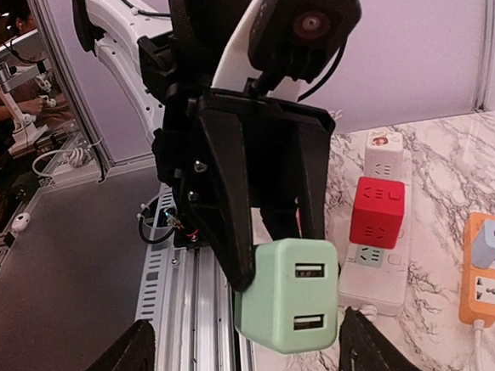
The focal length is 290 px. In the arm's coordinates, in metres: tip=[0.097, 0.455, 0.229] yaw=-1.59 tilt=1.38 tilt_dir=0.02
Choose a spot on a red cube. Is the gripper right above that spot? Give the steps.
Red cube: at (377, 213)
Going straight down, the gripper lands at: (246, 341)
Offset right in the picture ~ 0.127 m
Offset up in the picture ~ 0.172 m
Picture right, in the arm's axes = (cos(yaw), sin(yaw)) = (cos(-1.59), sin(-1.59)) = (-0.019, -1.000)
Picture up, in the arm's axes = (-sin(yaw), cos(yaw)) = (1.000, -0.019)
Move = offset right * picture right + offset up * picture up = 0.127 * (-0.019, -1.000) + 0.172 * (1.000, -0.019) = (0.170, -0.130) m
New position = tip + move = (0.097, 0.455) + (0.170, -0.130) = (0.267, 0.325) m
Length of the move = sqrt(0.170**2 + (-0.130)**2) = 0.214 m
Lined up (within 0.02 m)? 0.214 >= 0.02, so no
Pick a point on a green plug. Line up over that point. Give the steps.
Green plug: at (289, 295)
Going straight down, the gripper lands at: (246, 341)
Offset right in the picture ~ 0.018 m
Offset up in the picture ~ 0.006 m
Picture right, in the arm's axes = (cos(yaw), sin(yaw)) = (cos(-1.59), sin(-1.59)) = (-0.019, -1.000)
Picture up, in the arm's axes = (-sin(yaw), cos(yaw)) = (1.000, -0.019)
Move = offset right * picture right + offset up * picture up = 0.018 * (-0.019, -1.000) + 0.006 * (1.000, -0.019) = (0.006, -0.018) m
New position = tip + move = (0.097, 0.455) + (0.006, -0.018) = (0.103, 0.437) m
Length of the move = sqrt(0.006**2 + (-0.018)**2) = 0.019 m
Lined up to begin with (within 0.02 m)? 0.019 < 0.02, so yes
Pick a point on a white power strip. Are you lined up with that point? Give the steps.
White power strip: at (374, 278)
Going straight down, the gripper lands at: (246, 341)
Offset right in the picture ~ 0.117 m
Offset up in the picture ~ 0.128 m
Picture right, in the arm's axes = (cos(yaw), sin(yaw)) = (cos(-1.59), sin(-1.59)) = (-0.019, -1.000)
Picture up, in the arm's axes = (-sin(yaw), cos(yaw)) = (1.000, -0.019)
Move = offset right * picture right + offset up * picture up = 0.117 * (-0.019, -1.000) + 0.128 * (1.000, -0.019) = (0.126, -0.119) m
New position = tip + move = (0.097, 0.455) + (0.126, -0.119) = (0.223, 0.336) m
Length of the move = sqrt(0.126**2 + (-0.119)**2) = 0.173 m
Lined up (within 0.02 m)? 0.173 >= 0.02, so no
